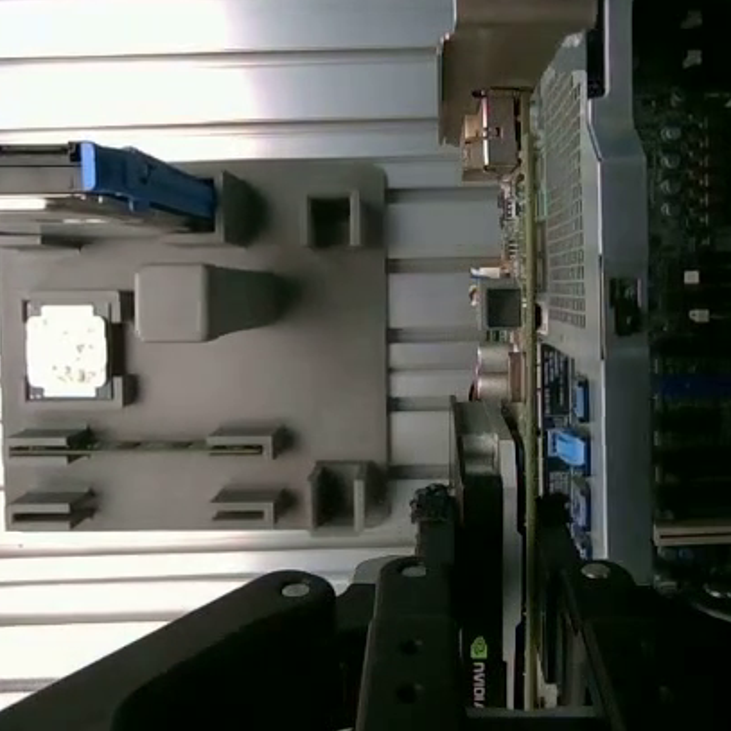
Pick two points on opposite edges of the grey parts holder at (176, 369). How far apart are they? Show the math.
Physical span ≈ 21.7 cm
Edge pixels: (1, 349), (385, 345)
Span in the image = √((385 - 1)² + (349 - 345)²) = 384 px
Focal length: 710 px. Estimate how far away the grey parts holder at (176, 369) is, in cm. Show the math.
Depth = focal length · physical span / span in the image = 710 · 21.7 / 384 = 40.1 cm
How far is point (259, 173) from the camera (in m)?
0.398
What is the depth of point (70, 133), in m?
0.399
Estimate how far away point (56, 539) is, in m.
0.409
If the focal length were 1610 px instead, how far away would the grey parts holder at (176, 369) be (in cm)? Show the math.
Depth = focal length · physical span / span in the image = 1610 · 21.7 / 384 = 91.0 cm
